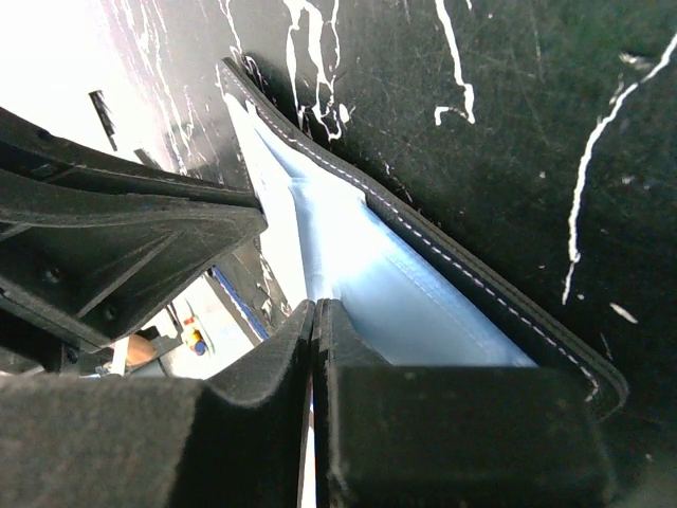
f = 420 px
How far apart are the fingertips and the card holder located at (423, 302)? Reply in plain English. Straight-line range from the fingertips to the card holder located at (423, 302): 0.055 meters.
